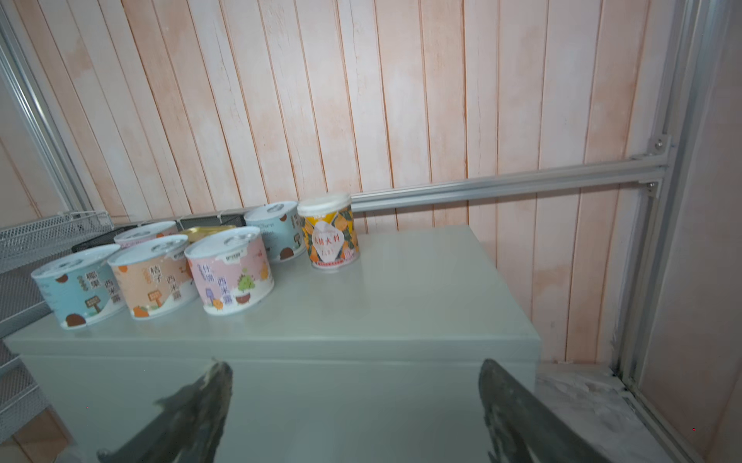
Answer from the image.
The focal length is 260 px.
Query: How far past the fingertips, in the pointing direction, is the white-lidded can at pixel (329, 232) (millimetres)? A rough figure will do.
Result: about 197 millimetres
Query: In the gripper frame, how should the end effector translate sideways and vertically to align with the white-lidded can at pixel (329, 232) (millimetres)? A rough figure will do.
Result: 23 millimetres left, then 49 millimetres down
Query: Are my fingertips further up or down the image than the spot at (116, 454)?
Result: up
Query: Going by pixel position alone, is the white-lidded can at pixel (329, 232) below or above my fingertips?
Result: above
